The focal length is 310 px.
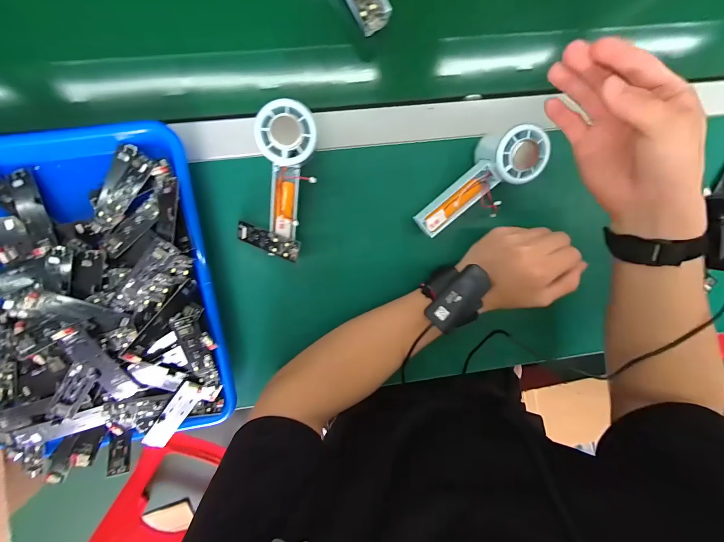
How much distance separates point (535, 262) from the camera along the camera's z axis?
12.00 inches

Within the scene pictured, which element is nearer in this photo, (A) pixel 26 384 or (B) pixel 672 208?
(B) pixel 672 208

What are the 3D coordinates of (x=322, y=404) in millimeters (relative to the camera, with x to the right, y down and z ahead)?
(-37, 126, 295)

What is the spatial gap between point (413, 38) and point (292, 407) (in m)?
0.981

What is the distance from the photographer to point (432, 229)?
352 millimetres

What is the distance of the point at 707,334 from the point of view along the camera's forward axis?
1.002 ft

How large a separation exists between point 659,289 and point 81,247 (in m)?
0.575

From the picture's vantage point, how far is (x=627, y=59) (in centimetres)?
24.4

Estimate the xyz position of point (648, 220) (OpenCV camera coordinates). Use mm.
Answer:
(252, -44, 274)

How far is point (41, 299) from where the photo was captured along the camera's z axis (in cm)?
28.4

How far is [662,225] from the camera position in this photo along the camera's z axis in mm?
270

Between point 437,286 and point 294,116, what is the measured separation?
0.231m

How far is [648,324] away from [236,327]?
0.438 m

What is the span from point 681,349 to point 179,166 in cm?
54.6

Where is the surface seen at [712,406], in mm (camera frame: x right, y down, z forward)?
(346, 134, 308)

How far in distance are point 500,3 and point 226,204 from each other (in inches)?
37.36

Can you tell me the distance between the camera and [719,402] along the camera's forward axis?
303 millimetres

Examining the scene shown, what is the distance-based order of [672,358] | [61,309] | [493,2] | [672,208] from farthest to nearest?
1. [493,2]
2. [672,358]
3. [61,309]
4. [672,208]

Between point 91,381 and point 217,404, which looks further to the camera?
point 217,404

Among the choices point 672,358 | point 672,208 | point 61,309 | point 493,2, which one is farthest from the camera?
point 493,2

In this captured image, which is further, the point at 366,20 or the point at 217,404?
the point at 217,404

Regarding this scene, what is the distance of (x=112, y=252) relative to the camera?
31.8 centimetres

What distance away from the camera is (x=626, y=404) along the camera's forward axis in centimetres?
36.1
